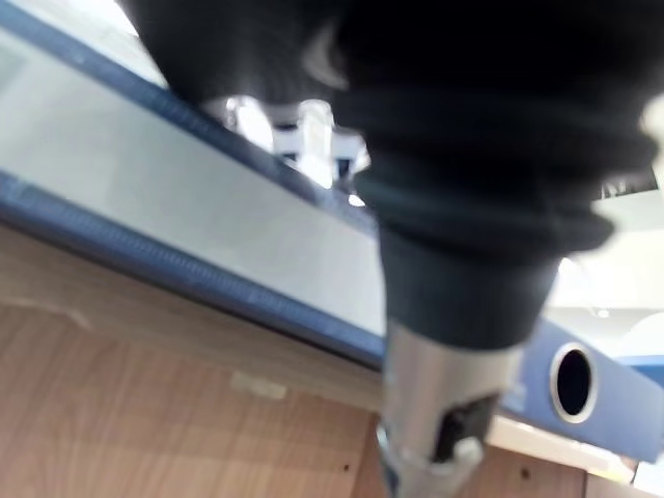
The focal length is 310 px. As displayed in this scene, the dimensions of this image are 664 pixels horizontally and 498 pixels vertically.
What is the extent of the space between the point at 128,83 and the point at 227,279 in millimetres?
43

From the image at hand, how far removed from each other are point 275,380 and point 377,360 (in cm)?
3.5

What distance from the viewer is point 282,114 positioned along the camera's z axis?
79 mm

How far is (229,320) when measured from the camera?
0.242ft

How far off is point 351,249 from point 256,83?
4.2 centimetres

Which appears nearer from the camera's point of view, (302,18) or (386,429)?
(302,18)

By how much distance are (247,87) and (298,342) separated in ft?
0.198

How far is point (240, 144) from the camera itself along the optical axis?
0.232 feet

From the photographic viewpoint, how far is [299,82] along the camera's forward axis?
2.62 inches

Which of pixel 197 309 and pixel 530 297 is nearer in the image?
pixel 530 297

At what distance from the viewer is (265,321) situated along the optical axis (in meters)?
0.075

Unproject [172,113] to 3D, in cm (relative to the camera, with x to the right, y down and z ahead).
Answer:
(-3.4, -3.0, 6.5)

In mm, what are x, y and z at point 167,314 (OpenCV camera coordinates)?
(-41, 13, 74)

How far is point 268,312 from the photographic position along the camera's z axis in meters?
0.070

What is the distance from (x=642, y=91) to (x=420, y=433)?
0.067 metres

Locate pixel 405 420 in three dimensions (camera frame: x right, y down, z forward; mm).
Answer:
(14, 34, 65)

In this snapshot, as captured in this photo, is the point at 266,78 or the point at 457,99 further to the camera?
the point at 266,78

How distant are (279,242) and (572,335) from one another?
0.116 m

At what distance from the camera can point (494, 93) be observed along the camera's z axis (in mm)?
40

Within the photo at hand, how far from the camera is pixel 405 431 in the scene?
66 millimetres

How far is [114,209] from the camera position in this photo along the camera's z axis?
6.1 centimetres
